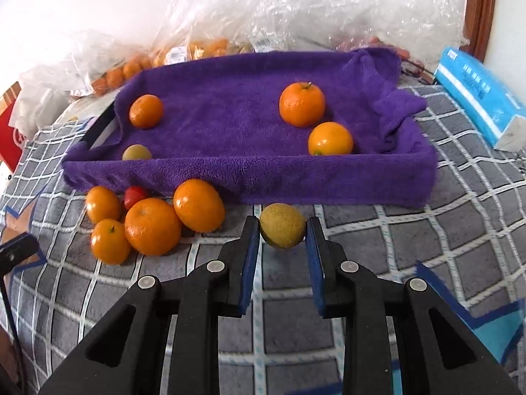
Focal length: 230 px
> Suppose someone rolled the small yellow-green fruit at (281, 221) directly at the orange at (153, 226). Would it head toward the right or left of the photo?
left
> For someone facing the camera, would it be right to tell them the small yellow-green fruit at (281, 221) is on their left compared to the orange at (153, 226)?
yes
